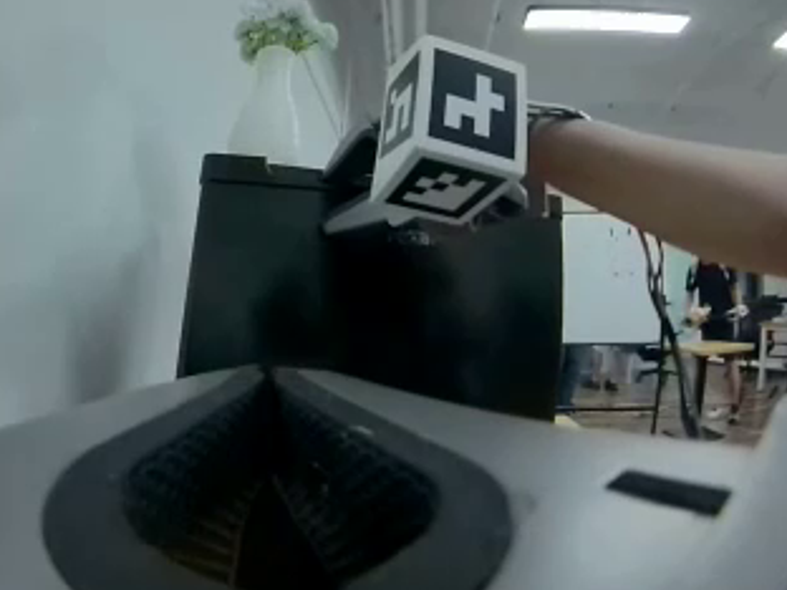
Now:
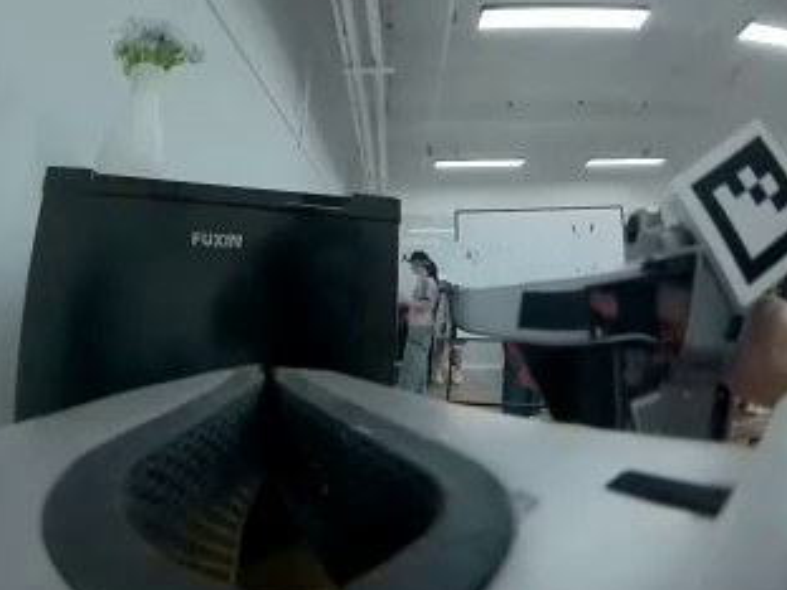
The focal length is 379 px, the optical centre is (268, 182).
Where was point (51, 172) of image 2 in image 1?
[211, 160]
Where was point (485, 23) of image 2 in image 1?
[530, 24]
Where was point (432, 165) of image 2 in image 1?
hidden
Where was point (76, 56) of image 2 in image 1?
[168, 38]
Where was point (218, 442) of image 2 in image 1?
on the gripper
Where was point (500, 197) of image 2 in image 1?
hidden
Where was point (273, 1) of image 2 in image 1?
out of view
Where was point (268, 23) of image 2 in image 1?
[319, 17]
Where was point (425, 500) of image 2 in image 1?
on the gripper
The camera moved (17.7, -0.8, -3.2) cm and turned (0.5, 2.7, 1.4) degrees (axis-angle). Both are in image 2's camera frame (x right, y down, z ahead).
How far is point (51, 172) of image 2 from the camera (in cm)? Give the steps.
Match in image 1: (211, 160)
Lens distortion: too large to triangulate
Estimated depth: about 40.9 cm
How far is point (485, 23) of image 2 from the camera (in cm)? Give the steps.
Match in image 1: (530, 24)
Lens distortion: too large to triangulate
Estimated depth: about 235.8 cm
